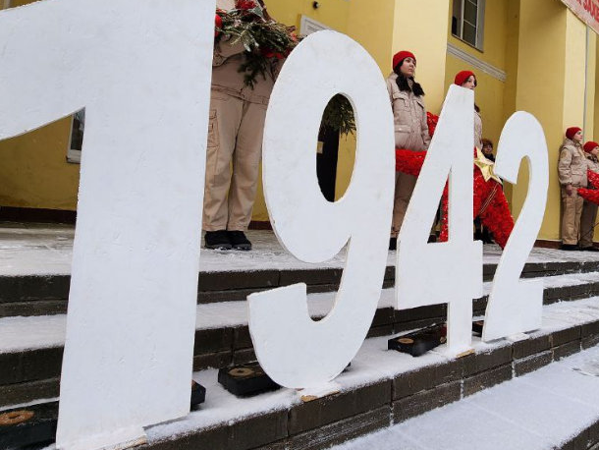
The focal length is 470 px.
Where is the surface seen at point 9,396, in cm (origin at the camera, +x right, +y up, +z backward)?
(-72, -42, -135)

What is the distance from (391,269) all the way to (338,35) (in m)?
1.59

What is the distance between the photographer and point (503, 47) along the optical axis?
389 inches

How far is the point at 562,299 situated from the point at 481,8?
8.13 m

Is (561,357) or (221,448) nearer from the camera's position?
(221,448)

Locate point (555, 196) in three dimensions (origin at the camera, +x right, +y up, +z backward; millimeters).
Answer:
(3604, 399, -6272)

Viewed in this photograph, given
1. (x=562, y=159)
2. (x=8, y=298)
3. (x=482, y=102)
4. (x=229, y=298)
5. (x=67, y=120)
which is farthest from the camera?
(x=482, y=102)

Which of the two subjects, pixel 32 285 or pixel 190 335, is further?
pixel 32 285

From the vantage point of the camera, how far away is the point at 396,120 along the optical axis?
3.54 metres

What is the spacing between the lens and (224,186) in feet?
9.67

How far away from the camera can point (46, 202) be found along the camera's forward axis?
4.84m

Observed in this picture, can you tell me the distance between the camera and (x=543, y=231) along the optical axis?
20.6 ft

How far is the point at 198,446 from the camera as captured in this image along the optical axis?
1.19 metres

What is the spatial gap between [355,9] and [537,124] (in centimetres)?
267

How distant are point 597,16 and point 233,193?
6944mm

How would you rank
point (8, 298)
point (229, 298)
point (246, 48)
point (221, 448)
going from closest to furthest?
point (221, 448)
point (8, 298)
point (229, 298)
point (246, 48)

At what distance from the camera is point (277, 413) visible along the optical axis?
1308 millimetres

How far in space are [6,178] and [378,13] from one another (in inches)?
145

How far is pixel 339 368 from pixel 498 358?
890 mm

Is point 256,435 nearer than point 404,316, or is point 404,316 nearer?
point 256,435

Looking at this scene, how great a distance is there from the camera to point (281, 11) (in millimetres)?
5949

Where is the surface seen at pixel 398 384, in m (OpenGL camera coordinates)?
(0.33, -0.52, -1.59)

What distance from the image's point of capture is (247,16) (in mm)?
2610
